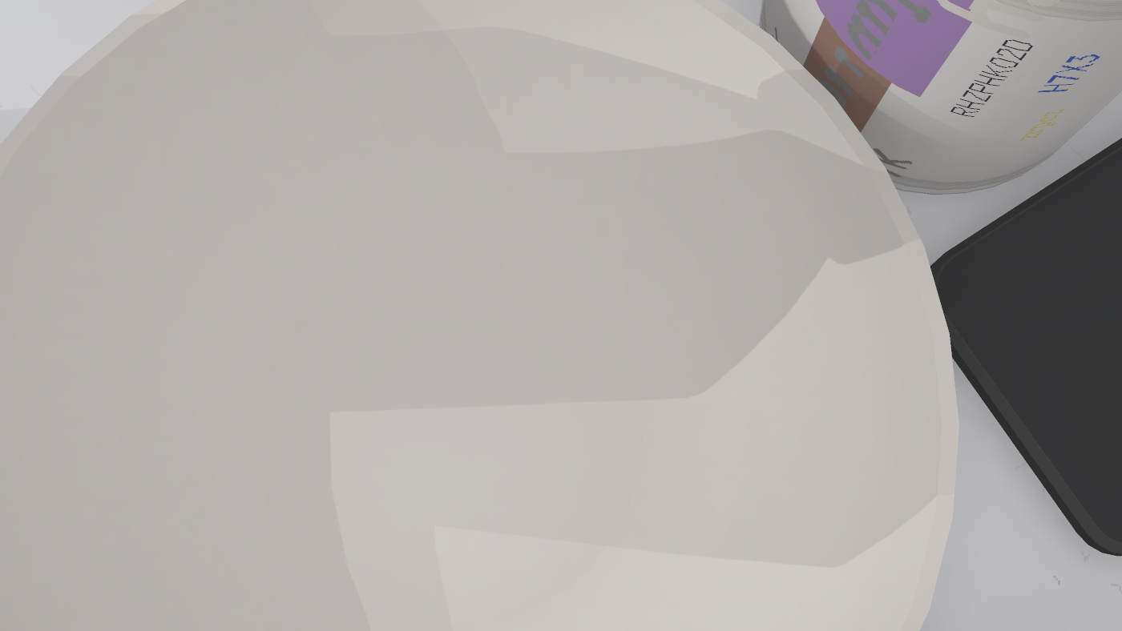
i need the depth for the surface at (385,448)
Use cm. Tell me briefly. The surface at (385,448) lies at roughly 29.2 cm from the camera.
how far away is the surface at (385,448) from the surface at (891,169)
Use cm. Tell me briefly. Measured in 3D, the distance from the surface at (891,169) to the surface at (385,448) is 11.7 cm.
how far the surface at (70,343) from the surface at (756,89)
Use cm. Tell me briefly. Straight-line distance, the surface at (70,343) to the surface at (756,89): 14.1 cm.
